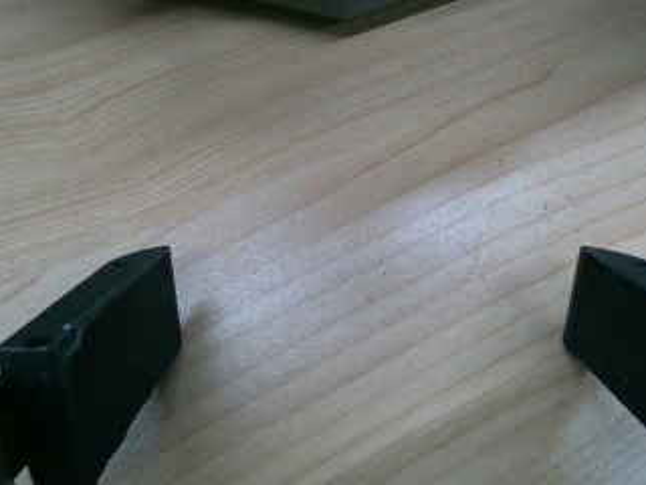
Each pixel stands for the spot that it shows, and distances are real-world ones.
point-to-point distance the spot at pixel (277, 330)–the spot at pixel (330, 401): 0.8in.
viewer distance to the spot at pixel (330, 433): 3.6in.
depth of the spot at pixel (321, 65): 5.5in.
the spot at pixel (556, 102) camera distance: 5.2in.
